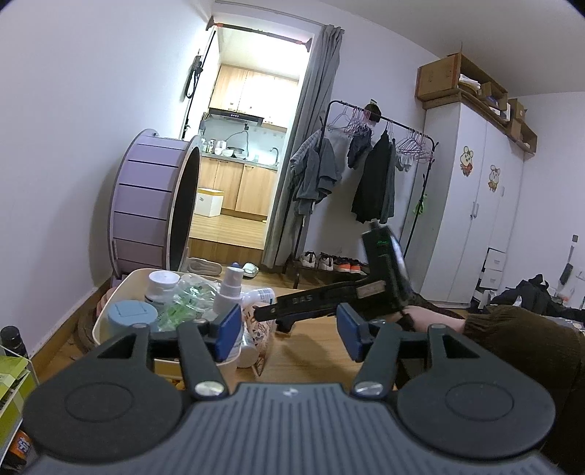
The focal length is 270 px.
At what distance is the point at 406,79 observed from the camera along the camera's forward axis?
6.882 feet

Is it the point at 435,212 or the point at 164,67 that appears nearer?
the point at 164,67

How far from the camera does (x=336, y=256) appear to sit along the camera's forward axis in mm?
2320

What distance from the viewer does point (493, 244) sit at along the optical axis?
2130mm

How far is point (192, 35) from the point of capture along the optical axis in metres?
1.522

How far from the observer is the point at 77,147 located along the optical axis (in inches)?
28.21

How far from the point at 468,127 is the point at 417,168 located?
651 mm

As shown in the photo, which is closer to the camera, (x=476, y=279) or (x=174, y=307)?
(x=174, y=307)

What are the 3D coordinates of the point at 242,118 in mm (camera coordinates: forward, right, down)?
(3575, -681, -1808)

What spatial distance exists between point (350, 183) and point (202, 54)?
1.877m

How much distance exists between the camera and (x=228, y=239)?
2.346m

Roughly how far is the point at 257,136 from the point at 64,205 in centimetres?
351.0

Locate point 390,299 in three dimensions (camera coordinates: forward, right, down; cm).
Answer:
(25.5, 10.0, 5.4)

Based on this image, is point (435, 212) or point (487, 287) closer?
point (435, 212)

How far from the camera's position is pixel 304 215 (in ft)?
6.526

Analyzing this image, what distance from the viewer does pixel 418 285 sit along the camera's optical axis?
211.8cm

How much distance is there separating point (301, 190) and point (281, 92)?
8.073ft

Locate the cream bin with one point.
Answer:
[109,314]
